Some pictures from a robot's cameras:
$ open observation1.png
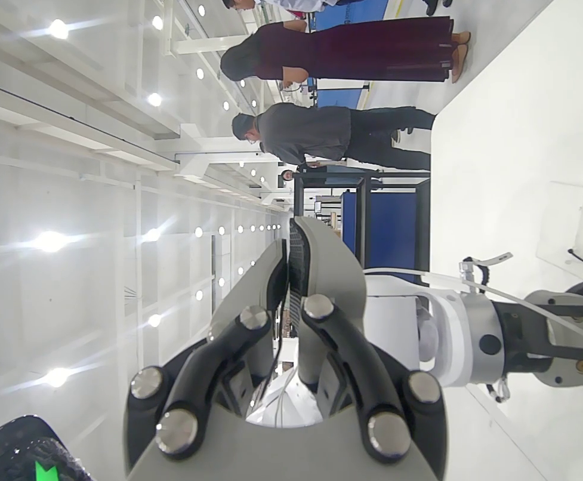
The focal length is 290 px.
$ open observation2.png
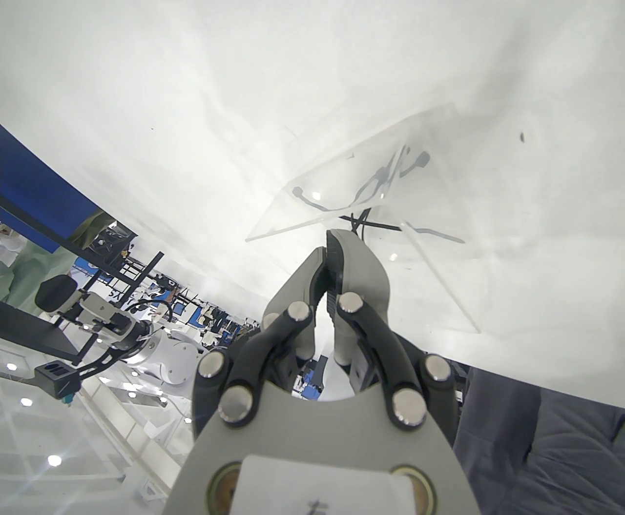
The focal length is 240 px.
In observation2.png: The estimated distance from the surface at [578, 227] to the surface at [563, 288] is 5 centimeters.
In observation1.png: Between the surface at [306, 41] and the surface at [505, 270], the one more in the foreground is the surface at [505, 270].
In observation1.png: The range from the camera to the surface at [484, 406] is 50 centimeters.
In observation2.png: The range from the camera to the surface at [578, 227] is 9 centimeters.
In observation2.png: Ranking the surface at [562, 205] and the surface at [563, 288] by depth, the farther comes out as the surface at [563, 288].
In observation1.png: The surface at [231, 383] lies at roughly 8 centimeters from the camera.
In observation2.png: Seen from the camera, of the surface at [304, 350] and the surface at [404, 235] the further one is the surface at [404, 235].
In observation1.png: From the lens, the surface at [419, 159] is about 189 centimeters away.
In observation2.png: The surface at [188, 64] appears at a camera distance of 9 centimeters.
